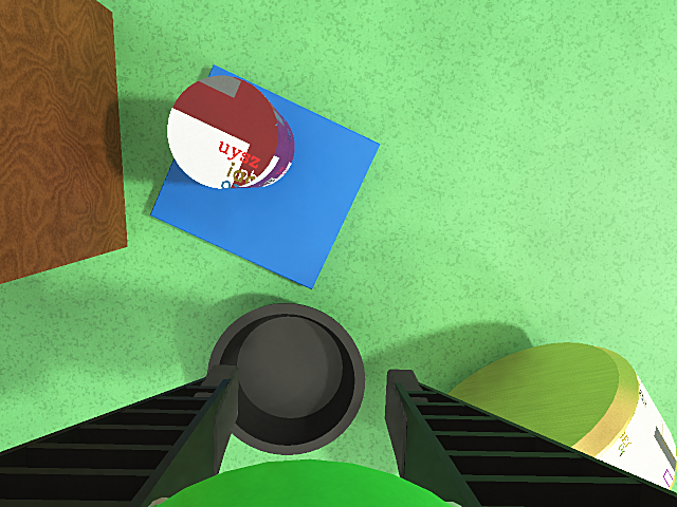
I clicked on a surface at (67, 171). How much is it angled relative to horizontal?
90 deg.

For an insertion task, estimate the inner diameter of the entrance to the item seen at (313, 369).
6 cm.

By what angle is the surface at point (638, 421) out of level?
42 deg.

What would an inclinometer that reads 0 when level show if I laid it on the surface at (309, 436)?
75 deg.

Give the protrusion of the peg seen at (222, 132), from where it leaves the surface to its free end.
6 cm.

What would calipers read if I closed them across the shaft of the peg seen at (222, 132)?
3 cm.

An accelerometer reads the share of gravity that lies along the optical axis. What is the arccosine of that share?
7 deg.

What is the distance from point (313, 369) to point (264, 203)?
7 cm.

